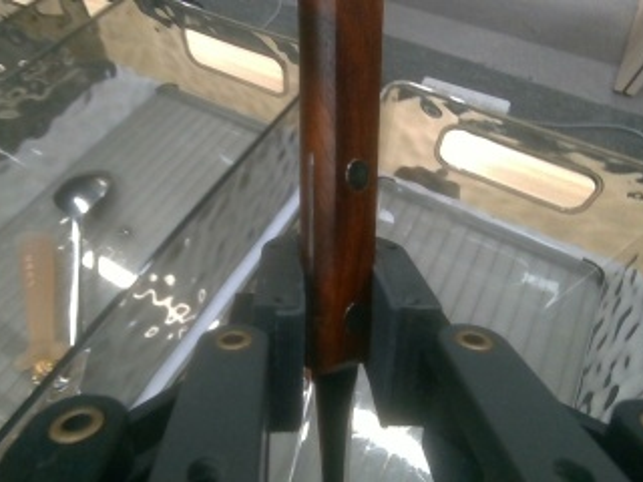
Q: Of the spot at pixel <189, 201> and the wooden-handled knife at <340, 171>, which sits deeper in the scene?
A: the spot at pixel <189, 201>
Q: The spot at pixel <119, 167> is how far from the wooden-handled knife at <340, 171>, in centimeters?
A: 26.3 cm
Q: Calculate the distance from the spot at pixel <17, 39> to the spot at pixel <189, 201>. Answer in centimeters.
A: 15.6 cm
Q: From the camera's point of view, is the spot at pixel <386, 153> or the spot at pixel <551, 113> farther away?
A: the spot at pixel <551, 113>
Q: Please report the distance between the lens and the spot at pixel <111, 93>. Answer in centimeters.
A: 30.2 cm
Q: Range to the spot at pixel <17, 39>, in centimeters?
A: 27.2 cm
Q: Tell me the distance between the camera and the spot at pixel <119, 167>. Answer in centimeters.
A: 29.6 cm
